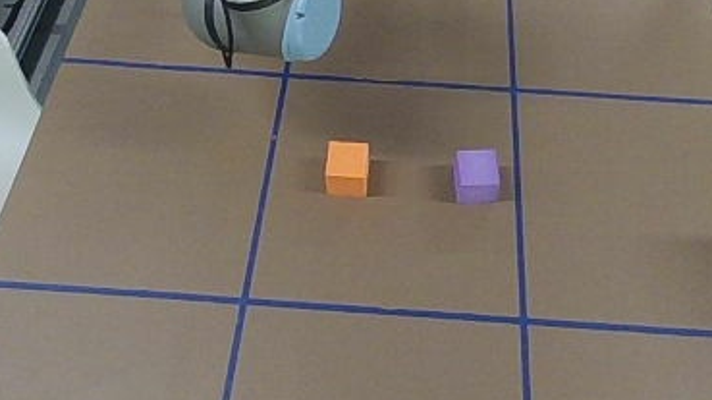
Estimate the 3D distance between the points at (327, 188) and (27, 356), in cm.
47.2
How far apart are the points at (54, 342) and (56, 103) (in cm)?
41.4
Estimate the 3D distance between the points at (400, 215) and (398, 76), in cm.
27.0
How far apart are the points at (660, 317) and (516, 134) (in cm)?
35.1
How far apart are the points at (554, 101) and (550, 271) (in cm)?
31.0
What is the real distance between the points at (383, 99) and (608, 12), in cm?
47.0
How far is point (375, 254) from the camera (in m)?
1.06
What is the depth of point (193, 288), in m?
1.03
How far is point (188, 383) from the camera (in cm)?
95.5
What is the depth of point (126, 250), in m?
1.06
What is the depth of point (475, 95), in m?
1.23
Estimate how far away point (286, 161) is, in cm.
115.1
